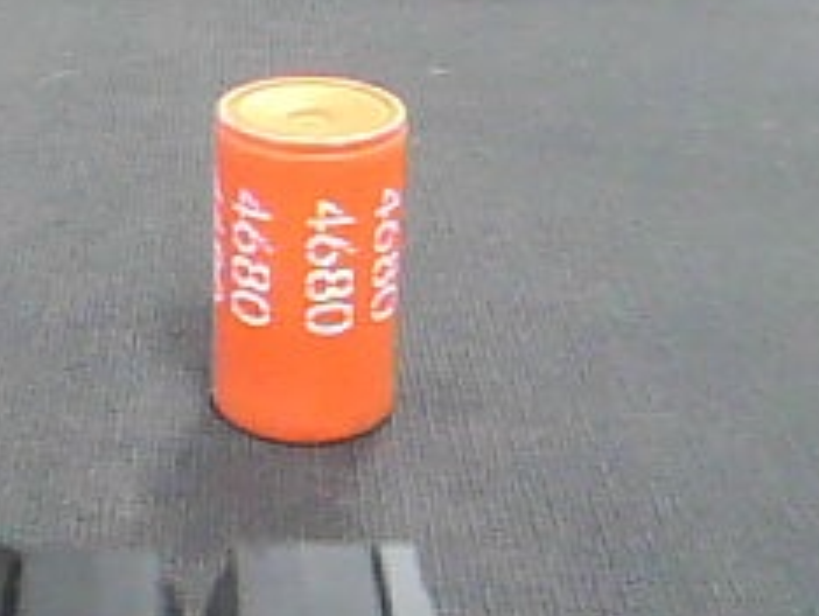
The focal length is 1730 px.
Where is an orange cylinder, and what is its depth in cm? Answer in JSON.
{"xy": [309, 183], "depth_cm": 39.5}
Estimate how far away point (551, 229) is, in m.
0.546
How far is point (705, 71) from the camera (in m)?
0.685
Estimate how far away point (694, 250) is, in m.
0.533
